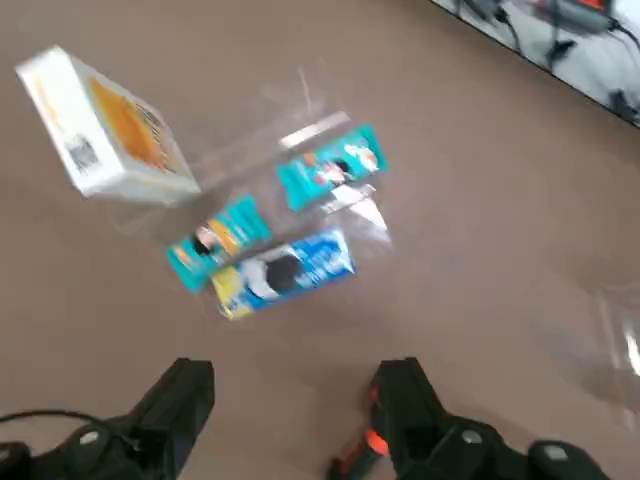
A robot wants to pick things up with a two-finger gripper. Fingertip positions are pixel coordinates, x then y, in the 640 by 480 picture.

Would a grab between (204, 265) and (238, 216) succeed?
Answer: No

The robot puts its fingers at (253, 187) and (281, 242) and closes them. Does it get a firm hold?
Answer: No

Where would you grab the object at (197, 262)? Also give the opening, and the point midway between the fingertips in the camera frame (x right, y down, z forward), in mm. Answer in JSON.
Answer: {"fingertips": [[206, 216], [239, 263]], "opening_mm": 72, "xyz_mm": [-125, -5, 482]}

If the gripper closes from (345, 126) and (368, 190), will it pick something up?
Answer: Yes

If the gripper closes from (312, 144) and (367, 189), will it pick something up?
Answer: Yes

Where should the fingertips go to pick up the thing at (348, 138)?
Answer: [[318, 144], [342, 197]]

